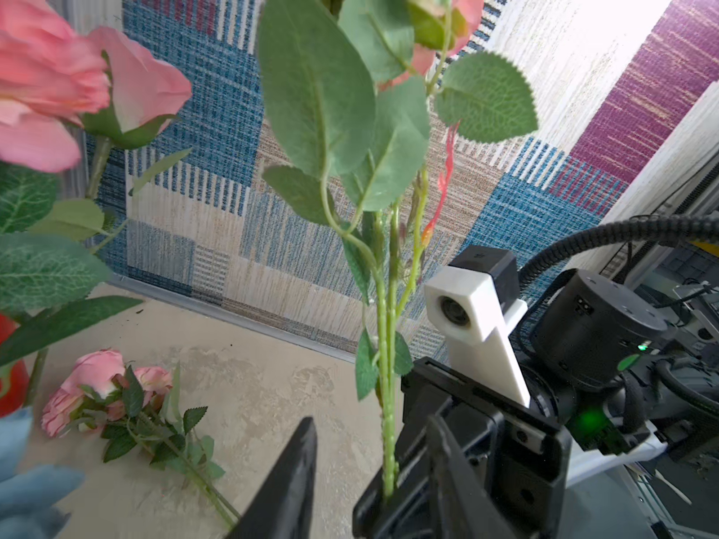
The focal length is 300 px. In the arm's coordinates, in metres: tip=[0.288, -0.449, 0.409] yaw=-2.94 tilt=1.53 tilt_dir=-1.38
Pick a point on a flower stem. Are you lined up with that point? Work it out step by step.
Flower stem: at (104, 143)
Going straight down, the gripper lands: below the picture
Offset right in the picture ≈ -0.171 m
Offset up in the picture ≈ 0.131 m
Picture right, in the arm's axes = (cos(yaw), sin(yaw)) = (cos(-2.94), sin(-2.94)) = (-0.980, -0.200)
Picture up, in the arm's axes = (-sin(yaw), cos(yaw)) = (0.200, -0.980)
Move = offset right × picture right + offset up × picture up = -0.171 × (-0.980, -0.200) + 0.131 × (0.200, -0.980) = (0.194, -0.094) m
Target = tip + move = (0.288, -0.449) + (0.194, -0.094) = (0.482, -0.543) m
Distance to move = √(0.194² + (-0.094)²) = 0.216 m
Lined up (within 0.02 m)? 0.216 ≥ 0.02, so no
